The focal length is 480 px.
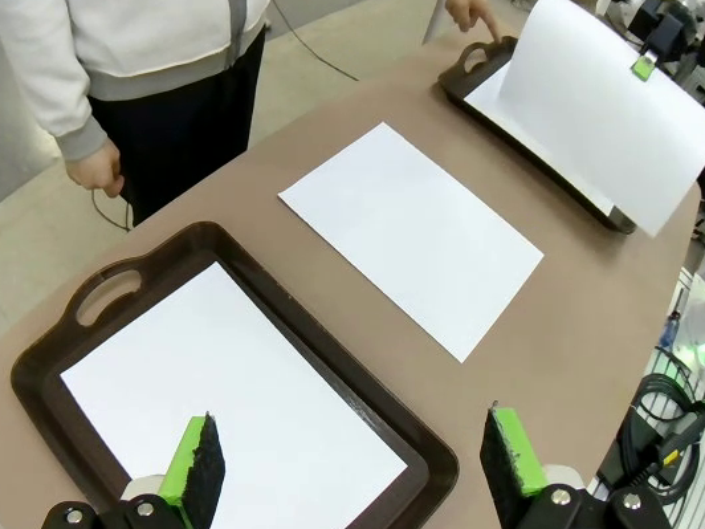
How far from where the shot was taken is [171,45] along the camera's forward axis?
0.543 meters

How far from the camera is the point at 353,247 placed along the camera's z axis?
1.856 feet

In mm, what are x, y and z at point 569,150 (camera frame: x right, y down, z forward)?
(292, -154, 590)

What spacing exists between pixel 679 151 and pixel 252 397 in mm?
577

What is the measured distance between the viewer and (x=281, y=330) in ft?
1.621

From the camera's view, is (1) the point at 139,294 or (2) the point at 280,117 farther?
(2) the point at 280,117

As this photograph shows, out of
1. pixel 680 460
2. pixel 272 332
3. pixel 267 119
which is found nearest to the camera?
pixel 272 332

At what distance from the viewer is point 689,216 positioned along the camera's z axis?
0.742 m

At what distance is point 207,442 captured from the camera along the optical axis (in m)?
0.124

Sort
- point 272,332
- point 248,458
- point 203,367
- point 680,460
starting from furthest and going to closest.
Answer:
point 680,460
point 272,332
point 203,367
point 248,458

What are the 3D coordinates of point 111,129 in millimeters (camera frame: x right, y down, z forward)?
(-367, -210, 652)

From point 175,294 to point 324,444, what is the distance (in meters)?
0.221

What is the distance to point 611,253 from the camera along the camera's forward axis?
0.651 meters

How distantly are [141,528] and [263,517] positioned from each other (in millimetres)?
370

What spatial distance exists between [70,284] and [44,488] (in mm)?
222

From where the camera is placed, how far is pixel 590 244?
0.650 m

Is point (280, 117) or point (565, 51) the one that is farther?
point (280, 117)

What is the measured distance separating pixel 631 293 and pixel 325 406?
0.477 m

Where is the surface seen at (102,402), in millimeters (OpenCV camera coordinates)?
(-248, 136, 418)

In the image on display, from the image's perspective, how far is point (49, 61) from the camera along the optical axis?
436 mm

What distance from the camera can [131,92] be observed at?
1.895ft

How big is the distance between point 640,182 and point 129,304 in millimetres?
633

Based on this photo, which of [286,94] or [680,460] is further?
[286,94]
